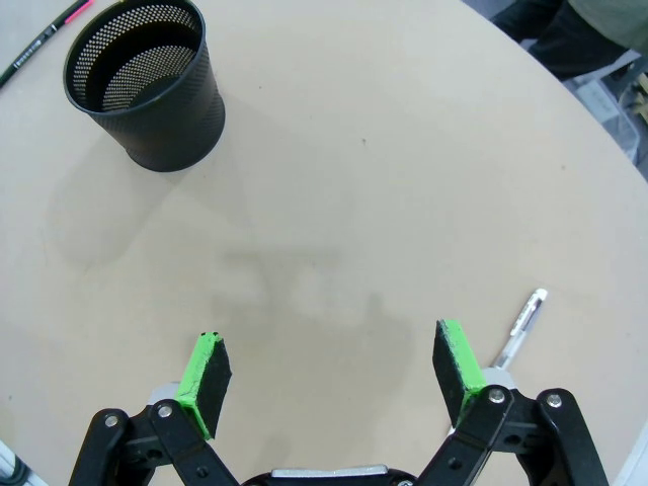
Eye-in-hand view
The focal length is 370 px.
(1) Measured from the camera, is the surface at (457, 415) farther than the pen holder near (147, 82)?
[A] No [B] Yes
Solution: A
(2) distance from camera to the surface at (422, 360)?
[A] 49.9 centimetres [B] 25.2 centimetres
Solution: B
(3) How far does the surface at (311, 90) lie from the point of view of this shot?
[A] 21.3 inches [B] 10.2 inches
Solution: B
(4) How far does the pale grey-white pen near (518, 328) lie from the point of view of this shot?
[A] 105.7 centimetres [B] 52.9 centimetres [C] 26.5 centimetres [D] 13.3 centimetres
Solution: C
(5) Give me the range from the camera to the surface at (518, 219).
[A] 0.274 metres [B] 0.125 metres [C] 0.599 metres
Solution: A
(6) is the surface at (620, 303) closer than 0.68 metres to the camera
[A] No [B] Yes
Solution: B
